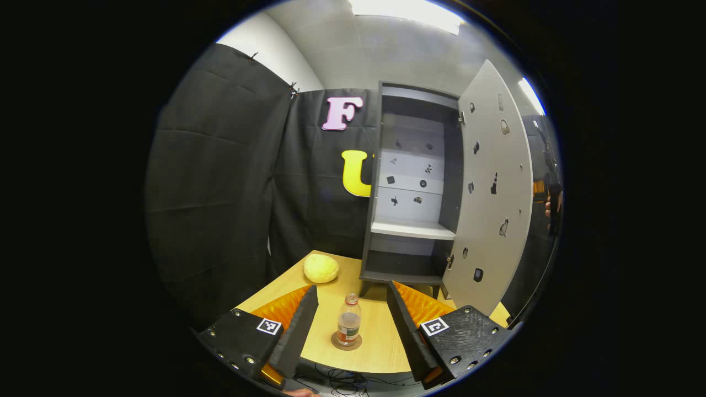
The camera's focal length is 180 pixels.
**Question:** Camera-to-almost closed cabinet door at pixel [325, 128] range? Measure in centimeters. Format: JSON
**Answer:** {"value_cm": null}

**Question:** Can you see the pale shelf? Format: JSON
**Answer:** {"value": true}

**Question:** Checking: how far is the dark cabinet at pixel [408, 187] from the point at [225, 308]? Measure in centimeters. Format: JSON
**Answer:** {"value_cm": 155.7}

